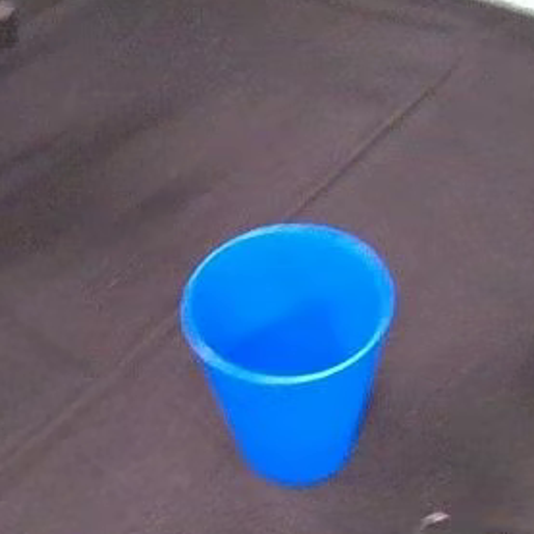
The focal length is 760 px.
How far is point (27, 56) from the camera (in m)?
0.500
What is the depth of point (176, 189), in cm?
40.1
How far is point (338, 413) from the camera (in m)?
0.245
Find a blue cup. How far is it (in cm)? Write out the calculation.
Pixel: (288, 307)
Opposite edges: (245, 455), (310, 227)
Apparent span = sqrt((310 - 245)^2 + (455 - 227)^2) = 237 px
True span ≈ 8.5 cm
Distance from the camera = focal length * true span / apparent span = 760 * 8.5 / 237 = 27.3 cm
